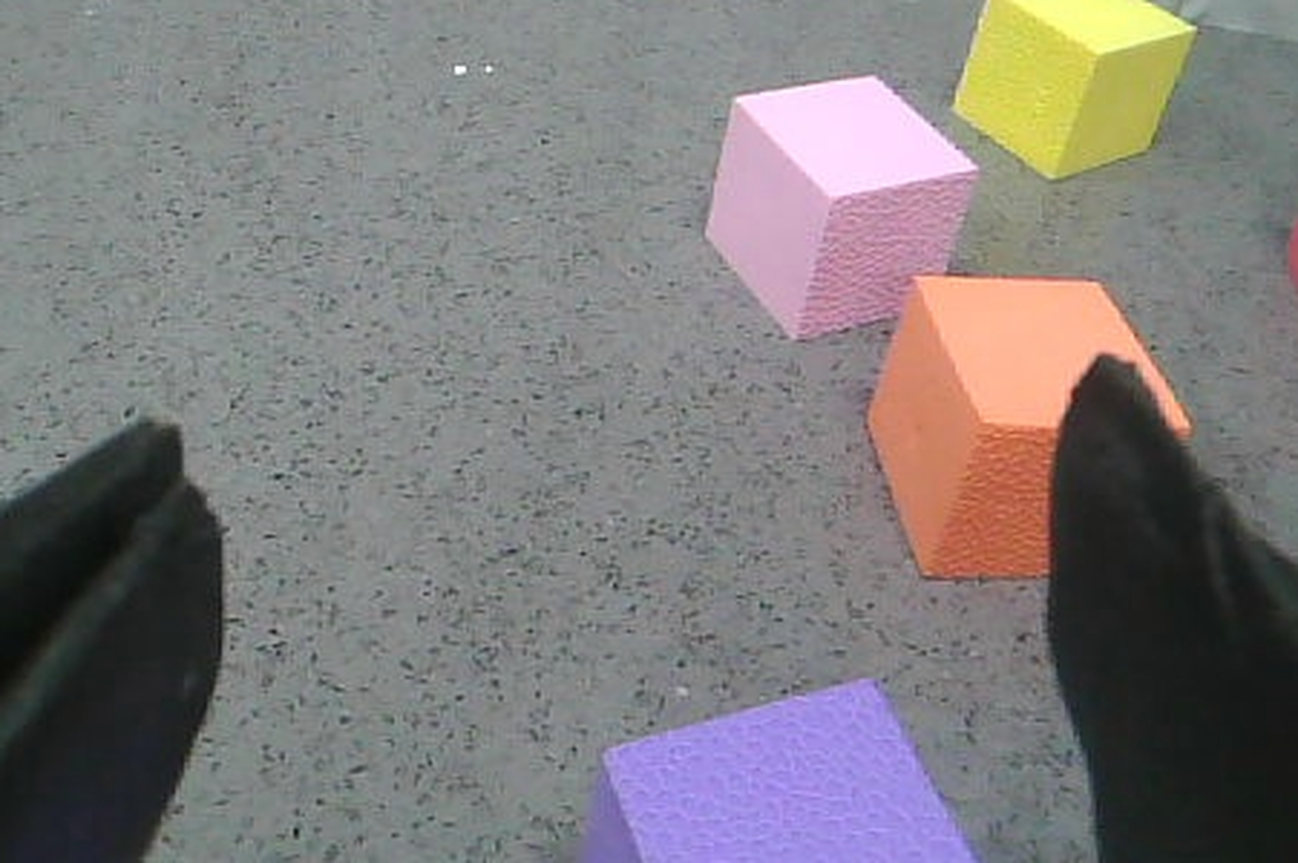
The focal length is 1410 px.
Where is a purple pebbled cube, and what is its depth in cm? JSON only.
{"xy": [801, 852], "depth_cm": 25.5}
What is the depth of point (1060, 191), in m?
0.57
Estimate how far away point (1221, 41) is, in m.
0.71
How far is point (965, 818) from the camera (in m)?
0.33
